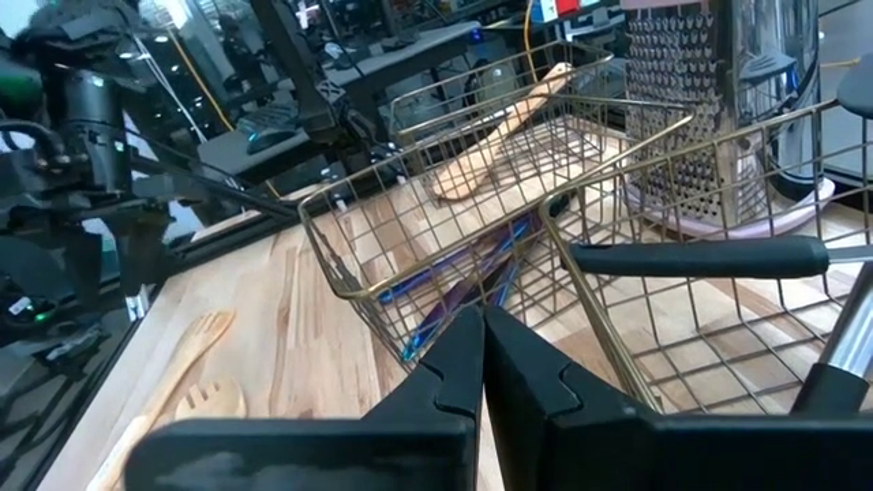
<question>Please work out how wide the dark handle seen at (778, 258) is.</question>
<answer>1.7 centimeters.</answer>
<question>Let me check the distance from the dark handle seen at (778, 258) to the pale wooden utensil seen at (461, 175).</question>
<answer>48.3 centimeters.</answer>
